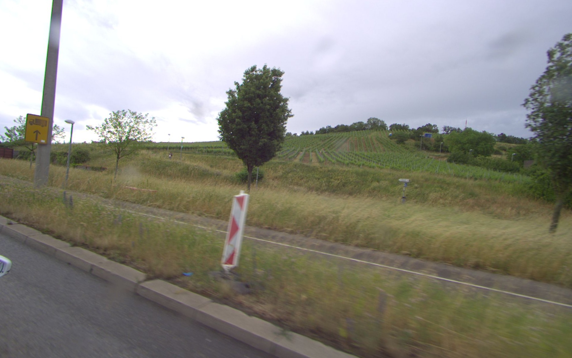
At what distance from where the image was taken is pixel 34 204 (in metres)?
6.82

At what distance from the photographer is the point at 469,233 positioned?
10.2 meters

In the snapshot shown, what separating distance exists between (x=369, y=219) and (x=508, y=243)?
3919 mm

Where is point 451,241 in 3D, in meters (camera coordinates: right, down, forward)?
(4.67, 1.50, 8.39)

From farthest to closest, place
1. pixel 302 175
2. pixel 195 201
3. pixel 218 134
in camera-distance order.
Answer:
1. pixel 302 175
2. pixel 218 134
3. pixel 195 201

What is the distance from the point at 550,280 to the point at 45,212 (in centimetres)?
1198

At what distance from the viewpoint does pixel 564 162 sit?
9.69 m

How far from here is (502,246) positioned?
8271 millimetres

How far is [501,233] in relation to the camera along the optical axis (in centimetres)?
914

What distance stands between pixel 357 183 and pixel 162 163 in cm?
2611

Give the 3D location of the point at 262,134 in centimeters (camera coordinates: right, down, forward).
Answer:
(-128, -257, 1515)

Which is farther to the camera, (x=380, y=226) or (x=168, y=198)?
(x=168, y=198)

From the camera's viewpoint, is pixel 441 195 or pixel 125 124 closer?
pixel 125 124

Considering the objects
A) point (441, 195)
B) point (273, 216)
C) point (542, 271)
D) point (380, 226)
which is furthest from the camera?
point (441, 195)

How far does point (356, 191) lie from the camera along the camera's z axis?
32.8m

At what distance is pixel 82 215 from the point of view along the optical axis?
6.12 m

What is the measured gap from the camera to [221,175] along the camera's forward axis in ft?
115

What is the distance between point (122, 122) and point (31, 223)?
17120 mm

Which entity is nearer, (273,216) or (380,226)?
(380,226)

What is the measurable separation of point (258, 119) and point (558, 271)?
12.5 meters

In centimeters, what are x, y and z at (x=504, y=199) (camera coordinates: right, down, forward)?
(2158, 118, 2917)

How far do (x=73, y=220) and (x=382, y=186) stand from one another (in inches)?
1207

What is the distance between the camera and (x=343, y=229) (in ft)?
32.6
